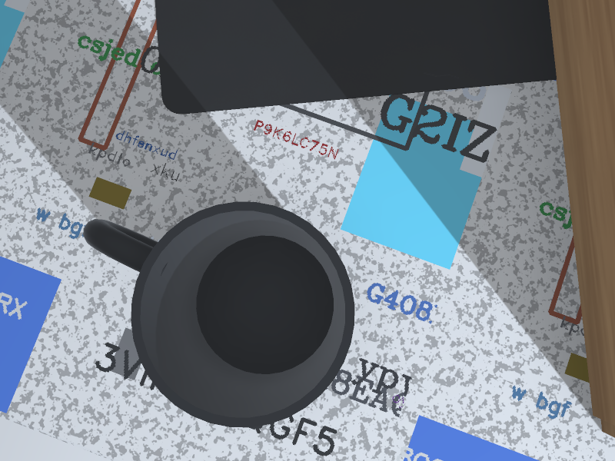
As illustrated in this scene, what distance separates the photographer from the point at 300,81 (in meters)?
0.282

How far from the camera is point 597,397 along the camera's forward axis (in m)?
0.260

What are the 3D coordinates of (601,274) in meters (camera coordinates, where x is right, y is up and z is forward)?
(0.130, -0.020, 0.250)

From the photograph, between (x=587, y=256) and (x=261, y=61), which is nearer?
(x=587, y=256)

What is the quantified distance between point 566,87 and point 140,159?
21.0 centimetres

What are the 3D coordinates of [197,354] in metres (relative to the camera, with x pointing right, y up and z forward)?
(-0.046, -0.052, 0.235)

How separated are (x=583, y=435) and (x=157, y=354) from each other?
0.203 m

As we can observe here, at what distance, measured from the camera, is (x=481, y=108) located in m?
0.281

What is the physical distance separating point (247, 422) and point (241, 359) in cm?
9.0

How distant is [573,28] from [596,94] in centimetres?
3.8

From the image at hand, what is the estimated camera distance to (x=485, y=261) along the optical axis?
0.896ft

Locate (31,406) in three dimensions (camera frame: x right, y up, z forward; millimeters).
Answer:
(-131, -84, 267)

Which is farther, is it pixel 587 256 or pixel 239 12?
pixel 239 12

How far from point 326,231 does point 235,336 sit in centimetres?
6.6

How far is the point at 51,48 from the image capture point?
28.5 centimetres

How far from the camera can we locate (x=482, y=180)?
27.7cm

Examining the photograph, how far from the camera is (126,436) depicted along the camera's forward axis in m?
0.266

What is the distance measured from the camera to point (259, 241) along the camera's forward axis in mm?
271

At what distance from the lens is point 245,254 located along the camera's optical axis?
0.270m

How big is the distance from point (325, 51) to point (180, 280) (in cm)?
13.8
